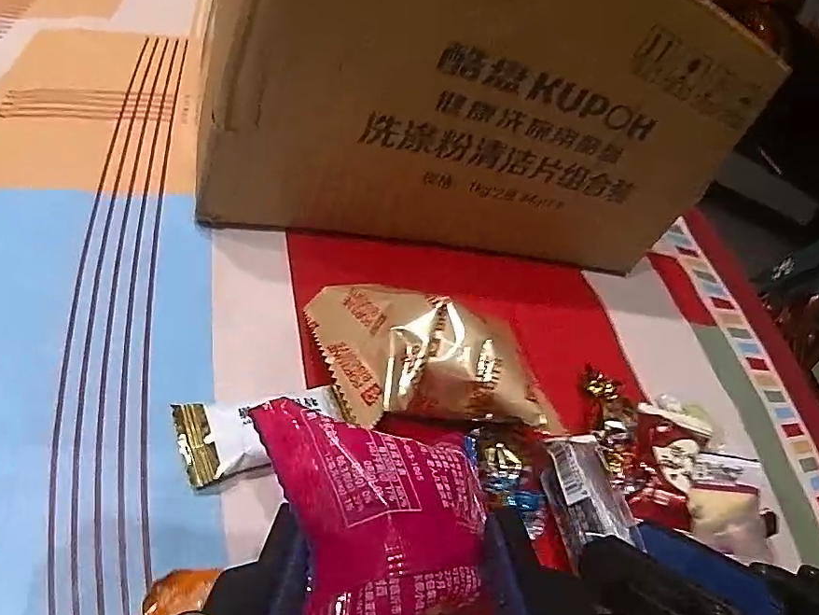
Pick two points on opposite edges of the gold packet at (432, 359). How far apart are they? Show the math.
Actual span ≈ 3.8 cm
Edges: (432, 418), (434, 296)
Span in pixels = √((434 - 432)² + (418 - 296)²) = 122 px
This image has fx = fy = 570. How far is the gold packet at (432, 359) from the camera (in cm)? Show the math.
Distance = focal length · actual span / span in pixels = 570 · 3.8 / 122 = 17.8 cm
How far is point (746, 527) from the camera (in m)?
0.19
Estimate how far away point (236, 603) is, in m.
0.09
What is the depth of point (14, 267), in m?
0.17
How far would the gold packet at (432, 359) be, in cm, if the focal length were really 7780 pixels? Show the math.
Distance = focal length · actual span / span in pixels = 7780 · 3.8 / 122 = 242.3 cm
